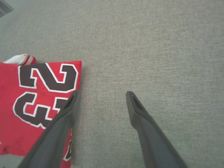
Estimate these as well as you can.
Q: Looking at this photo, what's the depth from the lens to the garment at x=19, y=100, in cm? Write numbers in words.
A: fourteen centimetres
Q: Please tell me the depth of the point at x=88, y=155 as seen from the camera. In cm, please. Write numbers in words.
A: fourteen centimetres
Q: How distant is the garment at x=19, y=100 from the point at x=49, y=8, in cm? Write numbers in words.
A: twenty-four centimetres
